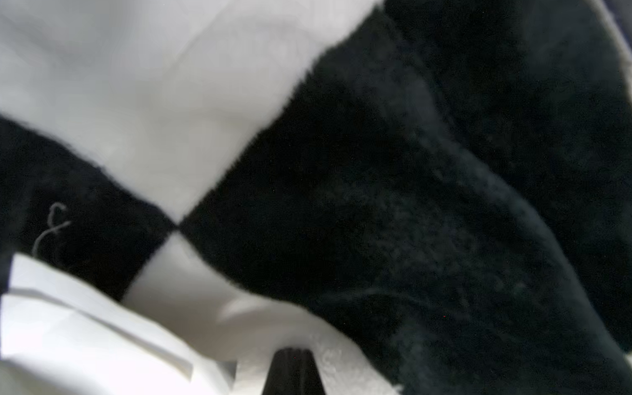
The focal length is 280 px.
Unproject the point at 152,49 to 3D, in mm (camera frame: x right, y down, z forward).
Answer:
(-43, -36, 72)

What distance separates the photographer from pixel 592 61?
74 mm

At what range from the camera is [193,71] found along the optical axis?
74mm

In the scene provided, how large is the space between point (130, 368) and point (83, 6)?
0.093 m

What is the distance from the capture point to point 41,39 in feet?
0.230

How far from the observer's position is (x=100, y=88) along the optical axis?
0.074m

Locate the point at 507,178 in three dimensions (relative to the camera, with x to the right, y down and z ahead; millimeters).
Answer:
(53, -5, 82)

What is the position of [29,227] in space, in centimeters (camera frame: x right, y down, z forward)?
(-8.6, 0.8, 7.8)

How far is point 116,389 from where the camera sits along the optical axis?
0.081 m

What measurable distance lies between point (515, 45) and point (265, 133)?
6.6 cm

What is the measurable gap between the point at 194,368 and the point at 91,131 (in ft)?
0.230

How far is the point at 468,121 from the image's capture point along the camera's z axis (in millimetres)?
79

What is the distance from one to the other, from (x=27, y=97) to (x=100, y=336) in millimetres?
65

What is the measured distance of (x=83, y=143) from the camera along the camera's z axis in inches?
3.01

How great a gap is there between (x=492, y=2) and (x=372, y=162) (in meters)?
0.044

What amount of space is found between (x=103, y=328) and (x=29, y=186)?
0.045 m

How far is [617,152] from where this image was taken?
0.079 metres

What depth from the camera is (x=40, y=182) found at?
3.04 inches
